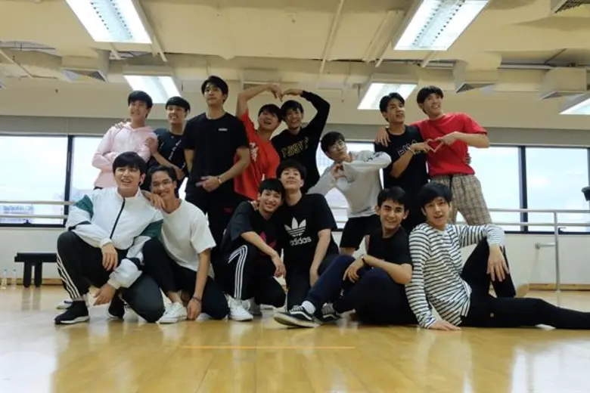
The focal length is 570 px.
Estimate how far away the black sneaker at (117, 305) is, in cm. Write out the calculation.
Edges: (116, 294), (116, 319)
True size across the line of sight ≈ 15.5 cm
Size in the image = 319 − 294 = 25 px
Distance = focal length × true size ÷ size in the image = 570 × 15.5 ÷ 25 = 353.4 cm
